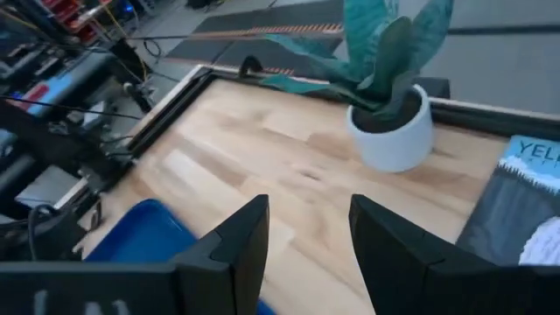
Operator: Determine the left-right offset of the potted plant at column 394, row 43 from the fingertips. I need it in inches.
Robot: right 2.7
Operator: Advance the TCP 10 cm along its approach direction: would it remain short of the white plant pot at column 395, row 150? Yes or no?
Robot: yes
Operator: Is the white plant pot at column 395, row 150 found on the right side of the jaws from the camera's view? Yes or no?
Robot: yes
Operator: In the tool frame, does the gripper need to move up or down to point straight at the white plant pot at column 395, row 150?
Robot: down
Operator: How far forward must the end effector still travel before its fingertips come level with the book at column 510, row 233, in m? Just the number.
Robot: 0.139
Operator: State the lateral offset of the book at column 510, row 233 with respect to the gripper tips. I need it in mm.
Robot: right 212
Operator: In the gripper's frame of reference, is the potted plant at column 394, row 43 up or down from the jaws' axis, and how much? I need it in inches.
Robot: up 2.5
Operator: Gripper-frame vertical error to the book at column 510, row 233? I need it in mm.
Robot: down 107
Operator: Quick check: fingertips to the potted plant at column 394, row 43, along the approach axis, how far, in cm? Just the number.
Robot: 12.4
